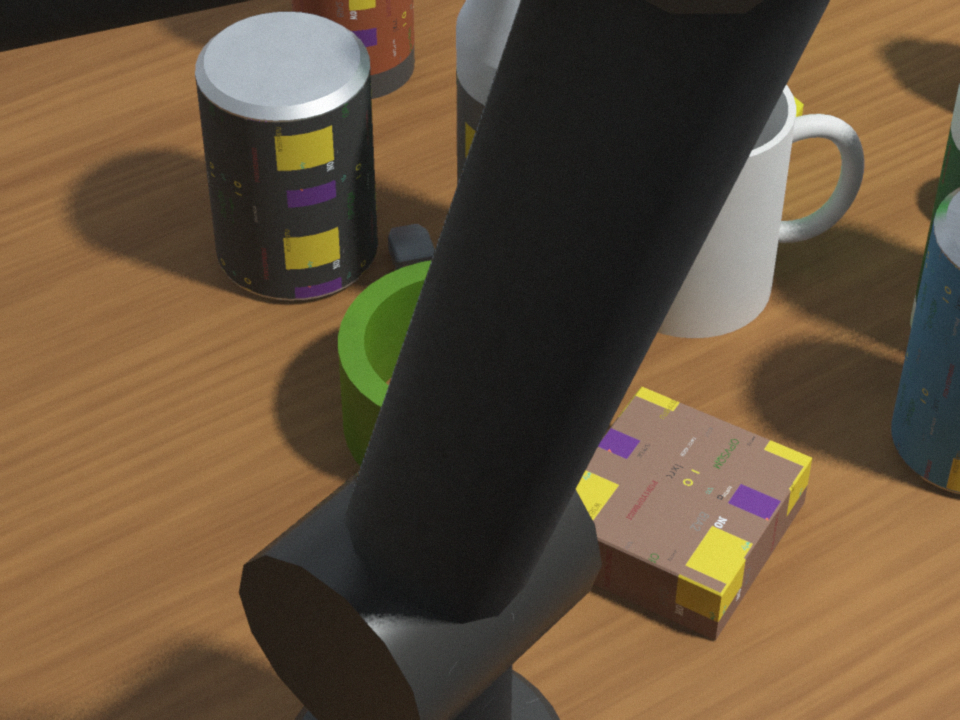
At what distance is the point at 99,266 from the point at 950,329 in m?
0.386

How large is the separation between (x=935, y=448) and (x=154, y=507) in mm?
317

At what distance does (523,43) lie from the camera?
43.3 cm

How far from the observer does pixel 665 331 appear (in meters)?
0.912

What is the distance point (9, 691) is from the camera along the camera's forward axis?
0.778m

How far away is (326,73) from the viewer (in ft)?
2.841

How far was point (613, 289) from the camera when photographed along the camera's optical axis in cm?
46.8

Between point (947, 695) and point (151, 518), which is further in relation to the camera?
point (151, 518)

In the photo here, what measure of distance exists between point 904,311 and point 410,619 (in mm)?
400

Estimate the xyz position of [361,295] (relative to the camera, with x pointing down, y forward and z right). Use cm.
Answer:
(-2.7, 86.1, -4.9)

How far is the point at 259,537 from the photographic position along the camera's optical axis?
32.71 inches

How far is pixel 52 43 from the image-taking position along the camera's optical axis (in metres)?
1.063

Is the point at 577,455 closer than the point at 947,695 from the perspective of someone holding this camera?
Yes

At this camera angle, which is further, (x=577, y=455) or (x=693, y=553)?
(x=693, y=553)

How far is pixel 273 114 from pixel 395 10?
0.173m

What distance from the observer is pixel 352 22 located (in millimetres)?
996

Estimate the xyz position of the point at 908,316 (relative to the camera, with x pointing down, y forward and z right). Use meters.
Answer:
(-0.019, 0.922, 0.191)
